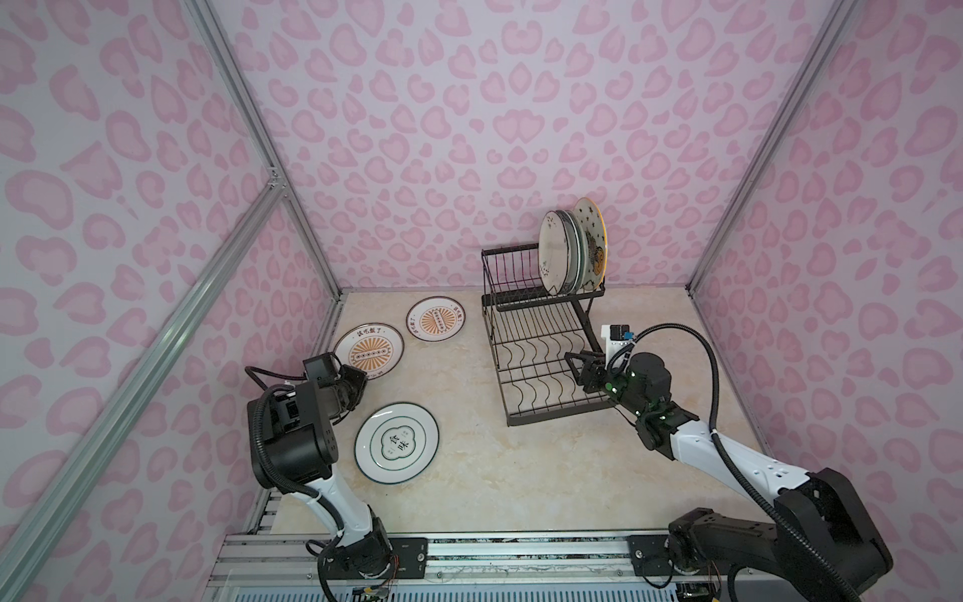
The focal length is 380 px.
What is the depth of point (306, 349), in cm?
111.2
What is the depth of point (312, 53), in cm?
77.4
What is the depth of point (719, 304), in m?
1.150
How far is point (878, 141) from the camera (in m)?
0.673
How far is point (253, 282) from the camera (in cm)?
88.1
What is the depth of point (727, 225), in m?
1.055
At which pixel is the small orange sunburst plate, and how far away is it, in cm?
(433, 317), 115.2 cm
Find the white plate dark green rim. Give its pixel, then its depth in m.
(573, 232), 0.809 m
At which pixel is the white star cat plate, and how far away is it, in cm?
(590, 212), 87.7 cm
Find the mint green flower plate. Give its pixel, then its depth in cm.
(584, 277), 83.6 cm
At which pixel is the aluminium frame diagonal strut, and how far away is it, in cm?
(117, 413), 53.0 cm
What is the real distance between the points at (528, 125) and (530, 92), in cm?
7.0
